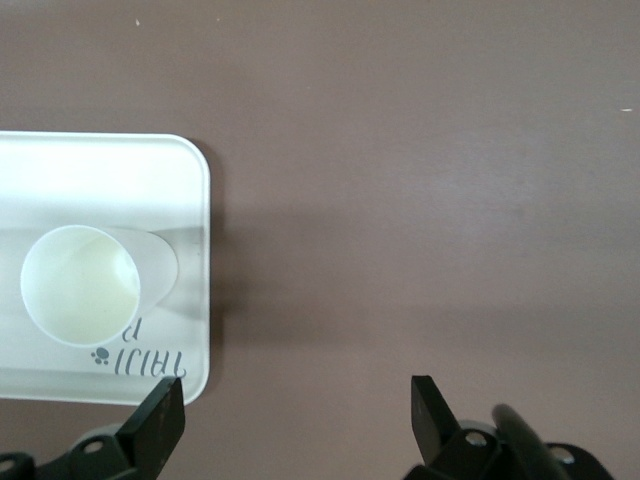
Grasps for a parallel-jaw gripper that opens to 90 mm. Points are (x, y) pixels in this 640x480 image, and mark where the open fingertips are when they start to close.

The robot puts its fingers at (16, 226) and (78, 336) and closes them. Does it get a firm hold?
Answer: No

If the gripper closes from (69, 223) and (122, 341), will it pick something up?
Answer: Yes

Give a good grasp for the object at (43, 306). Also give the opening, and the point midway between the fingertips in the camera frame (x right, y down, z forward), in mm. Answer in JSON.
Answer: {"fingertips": [[76, 220], [118, 341]], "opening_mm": 90, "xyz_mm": [-157, 28, 269]}

